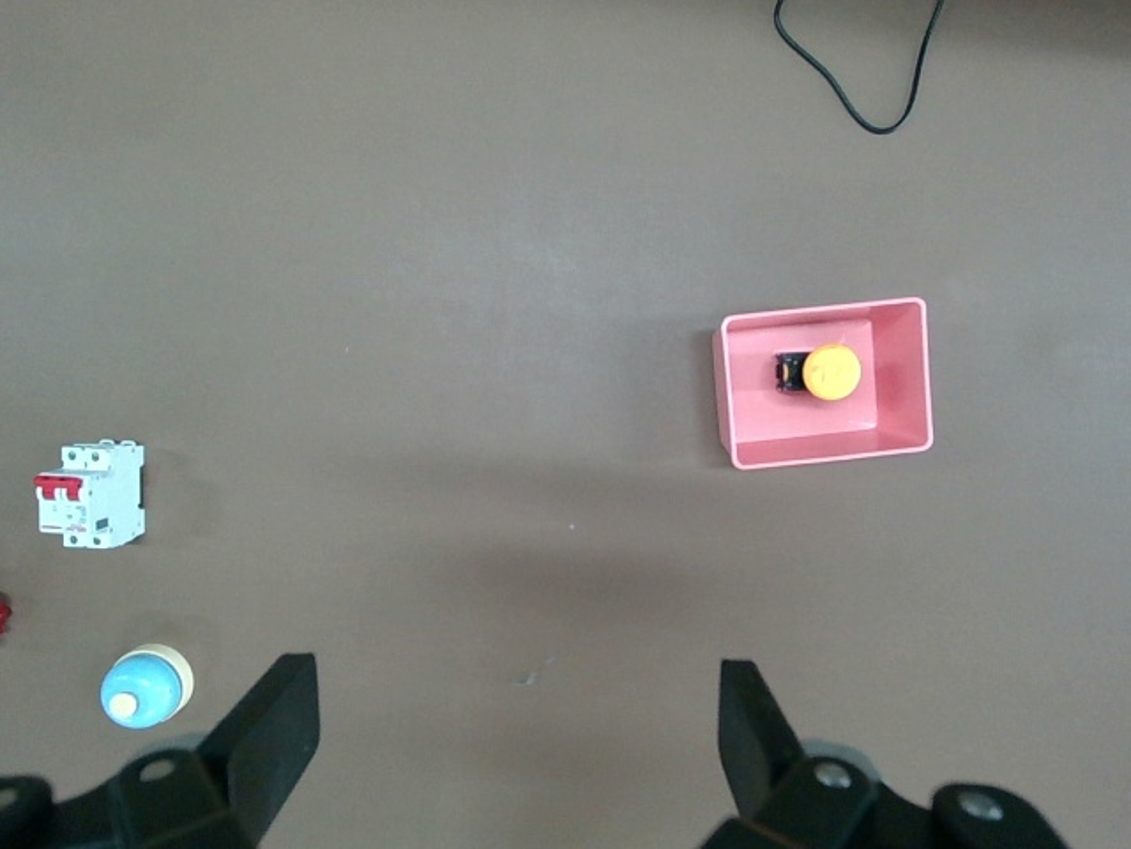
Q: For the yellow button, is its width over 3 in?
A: No.
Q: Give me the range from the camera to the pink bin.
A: ~21.7 in.
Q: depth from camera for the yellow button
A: ~18.4 in.
